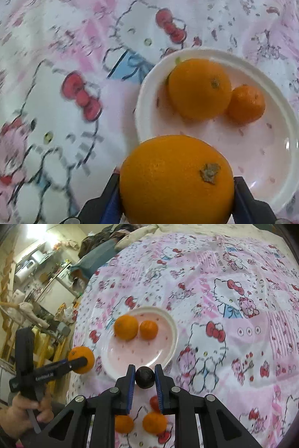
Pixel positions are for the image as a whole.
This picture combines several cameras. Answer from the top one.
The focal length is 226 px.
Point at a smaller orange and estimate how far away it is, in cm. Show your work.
Position in the image: (245, 104)
Edges: (240, 125), (253, 86)
Size in pixels = √((253 - 240)² + (125 - 86)²) = 41 px
Actual size ≈ 4.6 cm
Depth = focal length · actual size / size in pixels = 226 · 4.6 / 41 = 25.4 cm
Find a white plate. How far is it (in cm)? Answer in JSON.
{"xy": [282, 152], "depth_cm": 24.7}
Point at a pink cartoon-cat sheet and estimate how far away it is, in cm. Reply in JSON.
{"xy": [58, 42], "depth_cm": 18.3}
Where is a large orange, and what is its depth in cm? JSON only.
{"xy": [176, 190], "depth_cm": 8.9}
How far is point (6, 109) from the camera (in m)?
0.156
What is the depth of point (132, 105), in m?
0.209
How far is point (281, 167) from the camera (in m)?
0.236
